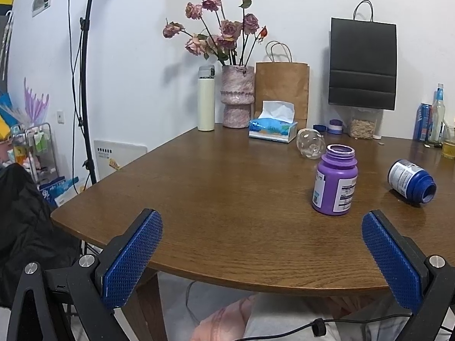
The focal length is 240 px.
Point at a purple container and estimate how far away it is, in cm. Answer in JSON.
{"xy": [334, 180], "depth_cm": 32.0}
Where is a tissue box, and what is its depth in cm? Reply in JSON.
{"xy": [273, 128], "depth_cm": 72.6}
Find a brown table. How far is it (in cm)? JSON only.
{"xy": [205, 197], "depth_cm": 37.6}
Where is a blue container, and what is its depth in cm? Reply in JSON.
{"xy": [411, 182], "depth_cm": 35.3}
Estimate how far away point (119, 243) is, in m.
0.073
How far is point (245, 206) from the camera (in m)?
0.359
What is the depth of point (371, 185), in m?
0.443
